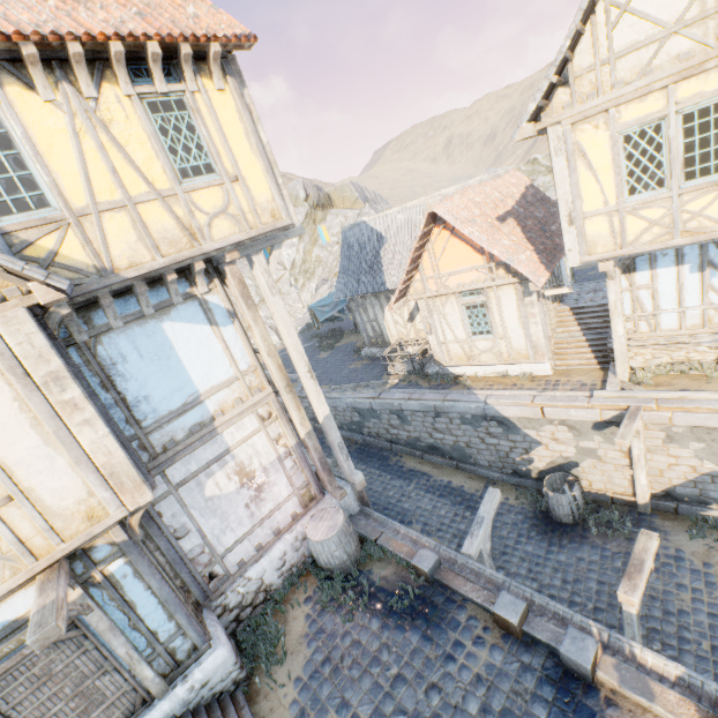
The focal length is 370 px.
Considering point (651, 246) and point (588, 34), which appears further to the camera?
point (651, 246)

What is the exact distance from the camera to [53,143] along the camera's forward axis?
5.00 metres

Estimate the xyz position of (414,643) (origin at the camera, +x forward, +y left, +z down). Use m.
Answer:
(6.22, -0.94, 4.78)

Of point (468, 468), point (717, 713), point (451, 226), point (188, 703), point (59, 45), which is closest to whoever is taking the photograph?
point (717, 713)

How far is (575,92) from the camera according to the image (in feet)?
23.5

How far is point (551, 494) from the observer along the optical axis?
10.6 meters

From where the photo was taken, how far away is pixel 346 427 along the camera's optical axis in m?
16.7

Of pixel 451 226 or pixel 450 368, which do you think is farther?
pixel 450 368

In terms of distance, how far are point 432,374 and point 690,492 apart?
8.15 m

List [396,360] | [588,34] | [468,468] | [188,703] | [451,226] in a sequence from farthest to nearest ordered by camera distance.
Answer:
[396,360] → [468,468] → [451,226] → [588,34] → [188,703]

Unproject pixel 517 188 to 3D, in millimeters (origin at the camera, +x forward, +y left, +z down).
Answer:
(15115, -6505, -6992)

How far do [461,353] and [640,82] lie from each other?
870 cm

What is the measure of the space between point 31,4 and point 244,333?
535 centimetres

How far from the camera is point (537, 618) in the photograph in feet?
19.0

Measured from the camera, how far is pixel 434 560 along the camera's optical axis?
23.1 feet

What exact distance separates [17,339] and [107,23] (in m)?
4.61

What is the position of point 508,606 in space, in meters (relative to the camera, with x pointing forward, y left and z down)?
(5.86, -2.37, 3.92)

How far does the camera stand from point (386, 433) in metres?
15.4

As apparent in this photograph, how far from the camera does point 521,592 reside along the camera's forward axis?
633 cm

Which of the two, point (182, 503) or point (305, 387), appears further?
point (305, 387)

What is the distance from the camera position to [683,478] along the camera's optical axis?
31.3ft

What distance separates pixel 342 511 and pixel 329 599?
1.66 meters

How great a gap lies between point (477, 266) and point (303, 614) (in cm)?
1035
